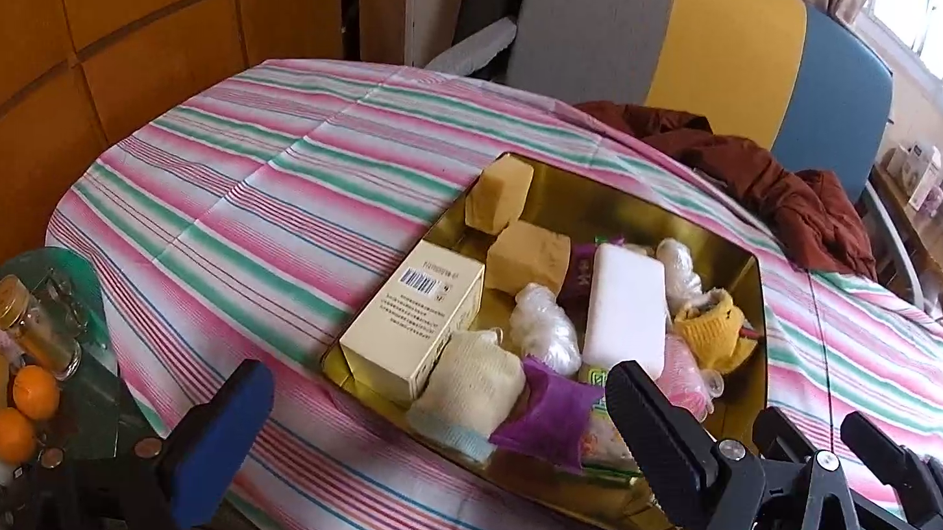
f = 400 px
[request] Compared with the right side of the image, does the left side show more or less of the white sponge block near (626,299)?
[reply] less
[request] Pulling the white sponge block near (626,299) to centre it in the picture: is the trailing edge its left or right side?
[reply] right
